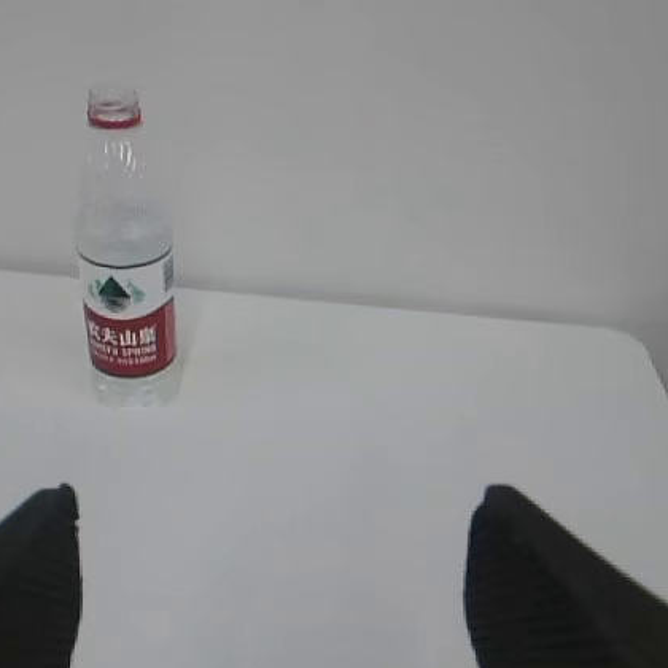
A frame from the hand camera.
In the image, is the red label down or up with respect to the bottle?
Down.

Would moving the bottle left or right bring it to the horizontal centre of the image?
Right.

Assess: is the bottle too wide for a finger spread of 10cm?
No.

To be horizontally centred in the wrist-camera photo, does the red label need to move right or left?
Right.

